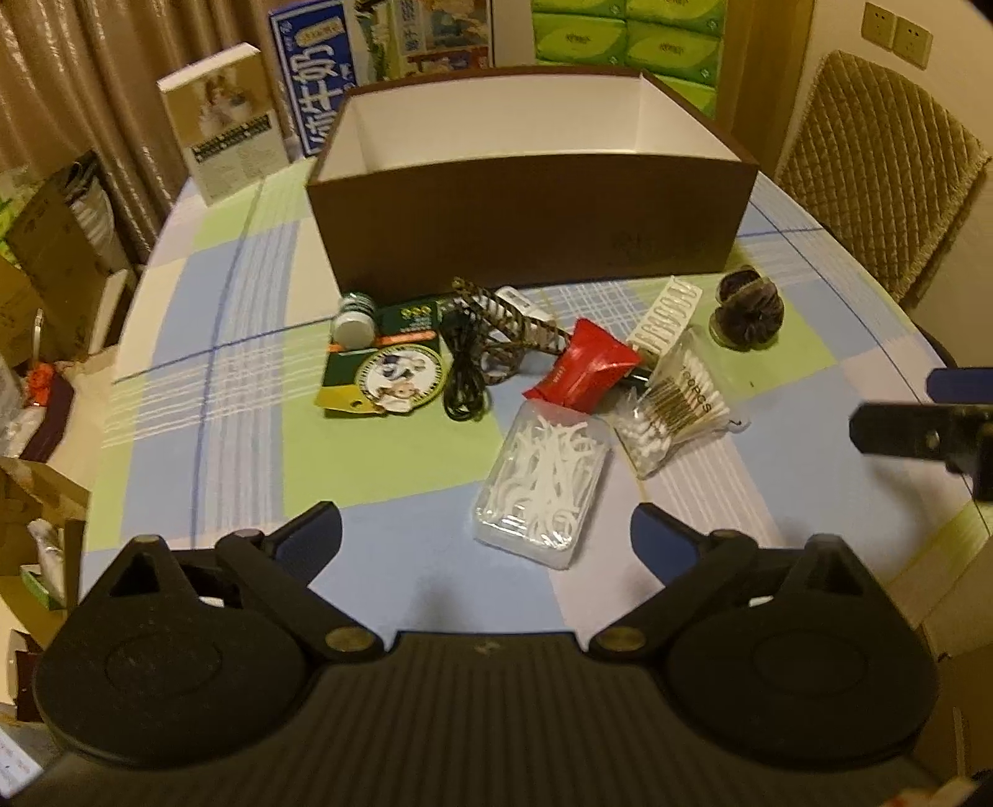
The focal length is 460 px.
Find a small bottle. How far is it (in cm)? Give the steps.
Position in the image: (353, 329)
Edges: (353, 349), (354, 292)
Size in the image = √((354 − 353)² + (349 − 292)²) = 57 px
Actual size ≈ 4.4 cm
Depth = focal length × actual size ÷ size in the image = 460 × 4.4 ÷ 57 = 35.5 cm
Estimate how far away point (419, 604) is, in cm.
23.0
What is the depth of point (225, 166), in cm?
48.0
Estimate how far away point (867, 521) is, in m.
0.23
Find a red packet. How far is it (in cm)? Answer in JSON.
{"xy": [594, 360], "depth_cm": 27.1}
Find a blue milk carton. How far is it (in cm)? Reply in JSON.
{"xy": [308, 31], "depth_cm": 40.1}
